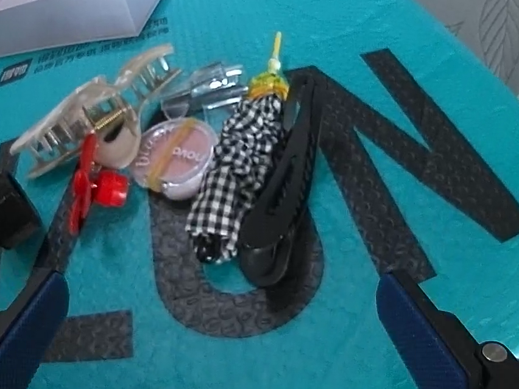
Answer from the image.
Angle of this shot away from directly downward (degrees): 35°
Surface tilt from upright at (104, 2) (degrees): 0°
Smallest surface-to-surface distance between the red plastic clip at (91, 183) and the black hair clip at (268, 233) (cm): 7.1cm
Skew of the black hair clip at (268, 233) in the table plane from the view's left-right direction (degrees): 73°
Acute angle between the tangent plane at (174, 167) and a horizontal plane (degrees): 5°
